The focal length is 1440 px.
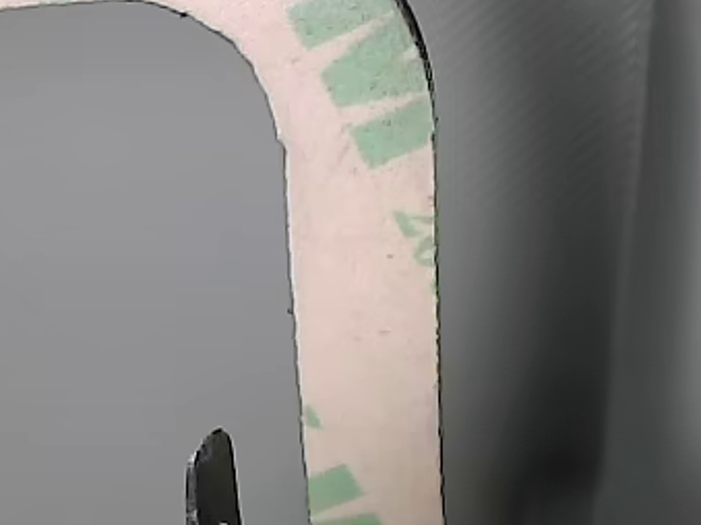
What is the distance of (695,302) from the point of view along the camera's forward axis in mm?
207

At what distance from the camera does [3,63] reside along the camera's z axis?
0.531ft

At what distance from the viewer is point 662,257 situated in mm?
205

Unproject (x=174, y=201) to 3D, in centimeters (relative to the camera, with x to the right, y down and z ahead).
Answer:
(-2.0, -0.7, 16.5)

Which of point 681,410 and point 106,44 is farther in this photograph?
point 681,410

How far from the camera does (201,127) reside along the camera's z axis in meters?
0.160

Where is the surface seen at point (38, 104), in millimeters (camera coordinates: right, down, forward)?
(-37, -19, 163)

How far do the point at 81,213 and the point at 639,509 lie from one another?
10.7 centimetres

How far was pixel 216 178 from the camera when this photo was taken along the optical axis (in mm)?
163

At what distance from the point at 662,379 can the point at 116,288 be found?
8.8cm

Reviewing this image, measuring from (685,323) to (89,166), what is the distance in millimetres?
94

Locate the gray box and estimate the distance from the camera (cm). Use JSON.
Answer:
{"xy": [29, 335], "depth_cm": 17.6}

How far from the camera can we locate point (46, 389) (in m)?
0.180

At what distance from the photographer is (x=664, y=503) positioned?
223 mm

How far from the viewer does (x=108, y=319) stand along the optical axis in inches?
6.82

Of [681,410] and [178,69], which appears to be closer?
[178,69]

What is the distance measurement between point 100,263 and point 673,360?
0.297ft
